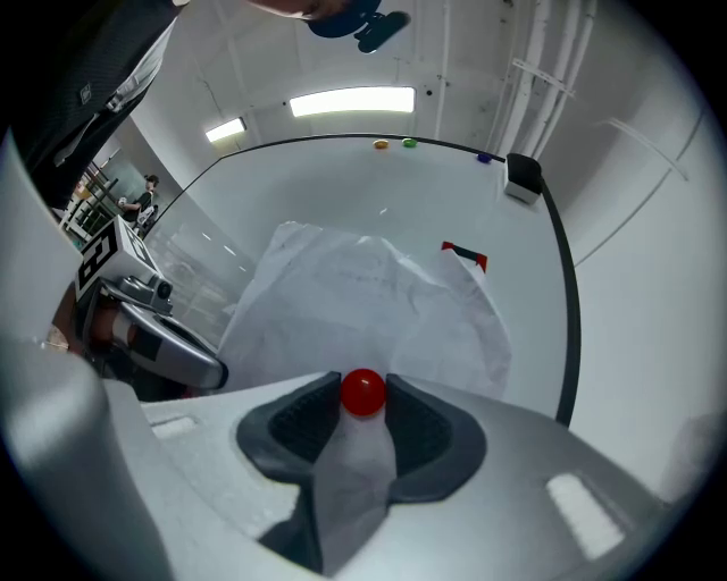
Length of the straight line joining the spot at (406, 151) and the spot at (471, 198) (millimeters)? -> Approximately 179 mm.
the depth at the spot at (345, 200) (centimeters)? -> That's 22 cm.
